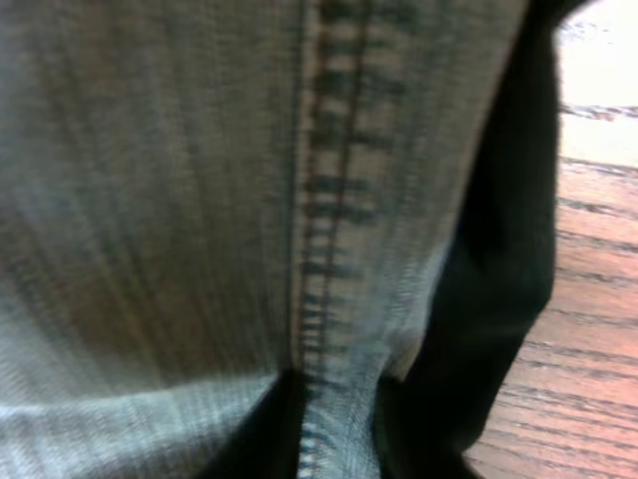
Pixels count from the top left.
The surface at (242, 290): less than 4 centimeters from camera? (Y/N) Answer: N.
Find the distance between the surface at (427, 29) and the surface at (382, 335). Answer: Approximately 5.7 centimeters.
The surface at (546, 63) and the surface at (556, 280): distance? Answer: Approximately 4.0 centimeters.
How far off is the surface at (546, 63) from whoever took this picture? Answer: Approximately 6.7 centimeters.
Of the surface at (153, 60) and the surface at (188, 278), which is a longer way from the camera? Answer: The surface at (188, 278).
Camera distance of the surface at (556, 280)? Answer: Approximately 8.0 centimeters.
